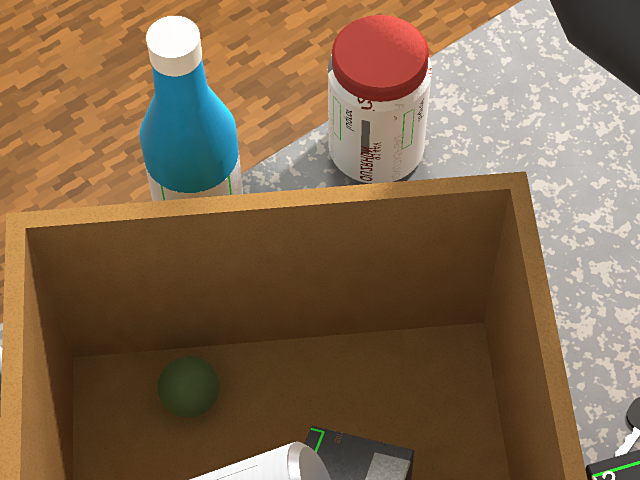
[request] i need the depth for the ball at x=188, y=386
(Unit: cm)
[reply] Approximately 88.4 cm
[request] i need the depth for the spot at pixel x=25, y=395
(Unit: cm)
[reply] Approximately 75.1 cm
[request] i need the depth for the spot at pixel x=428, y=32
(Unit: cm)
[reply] Approximately 217.7 cm
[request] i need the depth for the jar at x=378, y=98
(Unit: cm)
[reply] Approximately 92.0 cm
